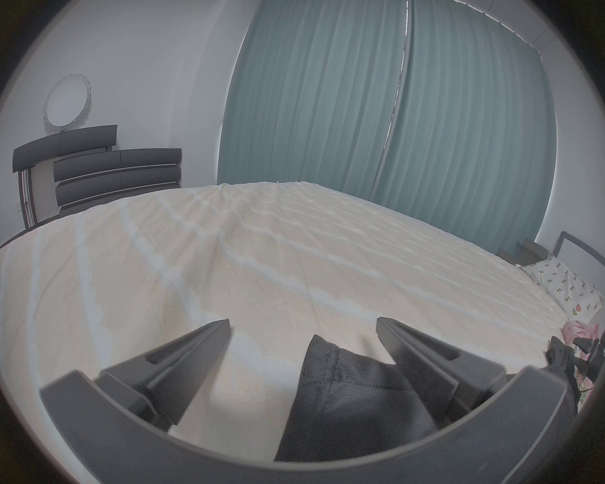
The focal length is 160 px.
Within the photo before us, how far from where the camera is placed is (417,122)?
846 mm

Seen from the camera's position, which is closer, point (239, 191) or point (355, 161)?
point (239, 191)

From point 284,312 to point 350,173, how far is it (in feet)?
4.215

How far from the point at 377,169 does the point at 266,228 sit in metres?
1.169

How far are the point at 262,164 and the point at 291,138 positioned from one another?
0.411m

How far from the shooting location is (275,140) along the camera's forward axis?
1.372 m

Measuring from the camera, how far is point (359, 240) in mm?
293

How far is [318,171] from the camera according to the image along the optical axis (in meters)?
1.311

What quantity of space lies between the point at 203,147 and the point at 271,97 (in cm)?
87.0

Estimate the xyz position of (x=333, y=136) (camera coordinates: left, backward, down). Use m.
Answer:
(-0.251, -1.157, -0.841)

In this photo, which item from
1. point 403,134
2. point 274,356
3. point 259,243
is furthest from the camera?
point 403,134

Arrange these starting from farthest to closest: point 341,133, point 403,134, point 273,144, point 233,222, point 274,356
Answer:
1. point 273,144
2. point 341,133
3. point 403,134
4. point 233,222
5. point 274,356

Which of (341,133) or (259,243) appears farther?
(341,133)

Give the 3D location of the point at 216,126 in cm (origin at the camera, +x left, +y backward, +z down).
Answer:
(92.2, -142.4, -125.6)

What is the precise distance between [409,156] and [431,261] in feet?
3.515

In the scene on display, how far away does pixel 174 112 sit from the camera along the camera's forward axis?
40.41 inches

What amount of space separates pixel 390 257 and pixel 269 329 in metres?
0.230

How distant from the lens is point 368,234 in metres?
0.338

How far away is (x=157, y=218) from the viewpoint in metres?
0.200

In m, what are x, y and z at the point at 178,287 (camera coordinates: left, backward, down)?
(0.099, -0.110, 0.037)

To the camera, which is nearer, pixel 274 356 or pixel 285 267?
pixel 274 356

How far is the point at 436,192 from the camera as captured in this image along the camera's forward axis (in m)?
0.960

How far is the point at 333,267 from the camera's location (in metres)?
0.194
